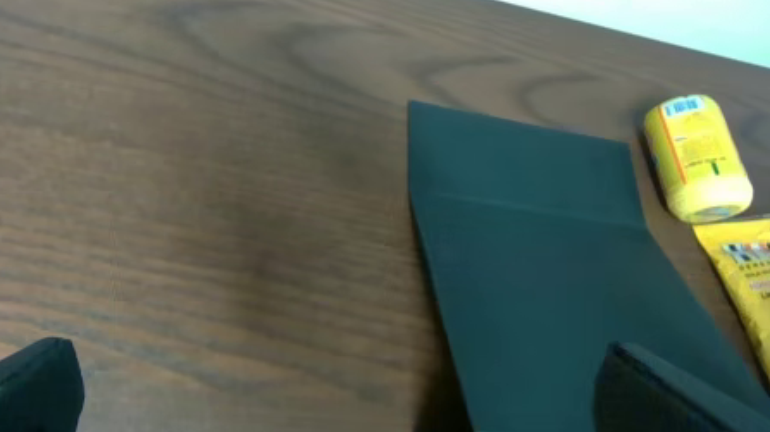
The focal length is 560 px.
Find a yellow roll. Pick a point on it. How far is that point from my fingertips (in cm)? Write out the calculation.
Where the fingertips would meet: at (328, 368), depth ≈ 9.5 cm
Yellow roll: at (698, 164), depth ≈ 42.8 cm
Ahead = object depth - fingertip depth = 42.8 - 9.5 = 33.3 cm
Right of the fingertips ≈ 28.2 cm
Down from the fingertips ≈ -3.9 cm
Straight-line distance = √(ahead² + right² + down²) = √(33.3² + 28.2² + (-3.9)²) = 43.8 cm
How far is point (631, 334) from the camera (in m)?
0.347
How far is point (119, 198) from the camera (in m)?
0.345
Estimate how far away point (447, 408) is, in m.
0.341
